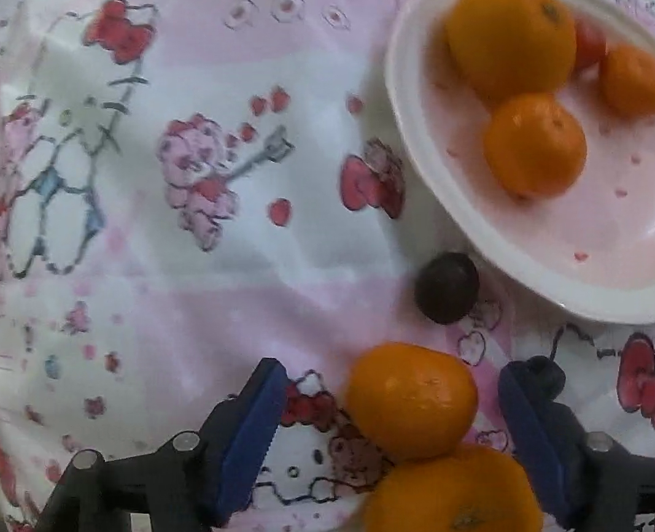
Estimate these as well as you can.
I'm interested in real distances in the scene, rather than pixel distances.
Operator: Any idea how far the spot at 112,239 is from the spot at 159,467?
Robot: Roughly 9.1 centimetres in a straight line.
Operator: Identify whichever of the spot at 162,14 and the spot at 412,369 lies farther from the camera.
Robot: Probably the spot at 162,14.
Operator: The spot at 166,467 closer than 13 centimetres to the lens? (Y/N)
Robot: Y
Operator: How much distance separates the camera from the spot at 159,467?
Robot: It's 6.9 centimetres away.
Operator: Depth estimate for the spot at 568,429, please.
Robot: 7.0 centimetres from the camera.
